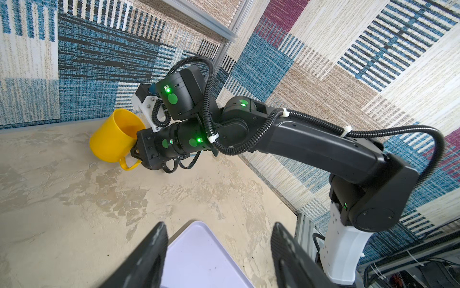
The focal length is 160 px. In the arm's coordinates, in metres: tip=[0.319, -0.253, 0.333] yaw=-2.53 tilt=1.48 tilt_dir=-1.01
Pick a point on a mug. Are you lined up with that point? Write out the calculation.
Mug: pixel (111, 139)
Going straight down, the gripper lands: below the picture
Offset right in the picture ≈ -0.157 m
Offset up in the picture ≈ 0.221 m
Picture right, in the arm's axes = (cos(yaw), sin(yaw)) = (cos(-2.53), sin(-2.53)) = (-0.819, -0.574)
Picture up, in the arm's axes = (-sin(yaw), cos(yaw)) = (0.574, -0.819)
Move = offset right × picture right + offset up × picture up = -0.157 × (-0.819, -0.574) + 0.221 × (0.574, -0.819) = (0.255, -0.091) m
Target = tip + move = (0.319, -0.253) + (0.255, -0.091) = (0.574, -0.344) m
Length of the move = √(0.255² + (-0.091)²) = 0.271 m
Lined up (within 0.02 m)? 0.271 ≥ 0.02, so no
